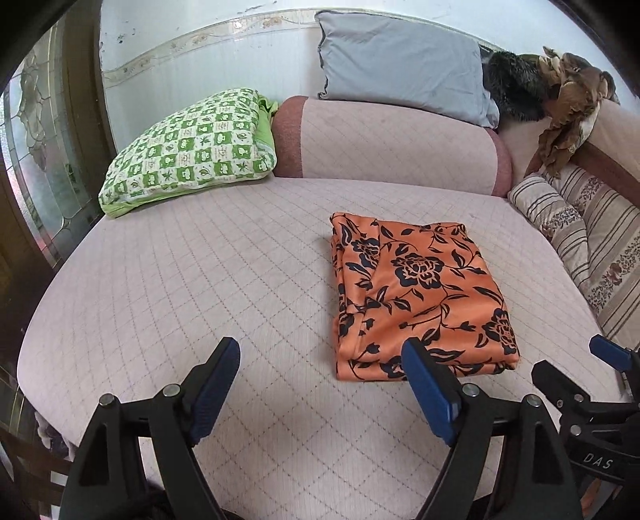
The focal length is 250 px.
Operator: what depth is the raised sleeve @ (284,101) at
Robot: I can't see the raised sleeve here.
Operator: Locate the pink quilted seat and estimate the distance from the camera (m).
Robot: (199,280), 0.372 metres
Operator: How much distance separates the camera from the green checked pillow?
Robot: Its depth is about 0.530 metres.
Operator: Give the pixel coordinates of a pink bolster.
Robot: (392,144)
